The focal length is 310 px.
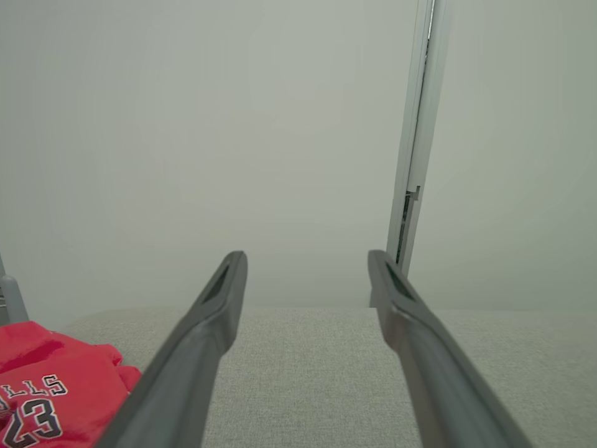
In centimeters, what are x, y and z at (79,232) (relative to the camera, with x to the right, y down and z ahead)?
(-50.2, 2.0, 72.0)

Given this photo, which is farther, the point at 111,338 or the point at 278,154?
the point at 278,154

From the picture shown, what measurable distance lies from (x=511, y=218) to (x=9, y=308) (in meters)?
1.258

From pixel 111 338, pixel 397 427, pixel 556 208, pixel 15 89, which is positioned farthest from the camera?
pixel 556 208

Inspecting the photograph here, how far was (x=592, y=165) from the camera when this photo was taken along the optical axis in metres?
0.664

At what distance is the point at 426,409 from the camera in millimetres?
60

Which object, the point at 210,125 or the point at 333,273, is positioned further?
the point at 333,273

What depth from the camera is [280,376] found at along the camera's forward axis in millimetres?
316

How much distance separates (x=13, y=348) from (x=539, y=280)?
1.005m

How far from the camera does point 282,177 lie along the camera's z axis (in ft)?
2.243

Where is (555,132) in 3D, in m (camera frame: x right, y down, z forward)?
(0.579, -0.205, 0.643)

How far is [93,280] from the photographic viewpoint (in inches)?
29.94

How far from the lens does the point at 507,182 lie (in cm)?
68.2

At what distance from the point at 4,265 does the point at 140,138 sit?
0.479 meters

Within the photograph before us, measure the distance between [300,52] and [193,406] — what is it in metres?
0.659

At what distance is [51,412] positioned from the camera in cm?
19.8

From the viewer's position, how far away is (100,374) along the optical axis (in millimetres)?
235

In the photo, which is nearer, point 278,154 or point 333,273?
point 278,154

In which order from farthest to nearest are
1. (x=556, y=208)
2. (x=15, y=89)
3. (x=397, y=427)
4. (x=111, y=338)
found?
1. (x=556, y=208)
2. (x=15, y=89)
3. (x=111, y=338)
4. (x=397, y=427)

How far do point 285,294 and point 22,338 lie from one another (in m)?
0.549

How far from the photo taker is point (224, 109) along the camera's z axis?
0.637 m

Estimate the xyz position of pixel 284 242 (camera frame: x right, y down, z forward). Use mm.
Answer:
(-32, 47, 734)

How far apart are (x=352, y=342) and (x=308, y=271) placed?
1.278ft
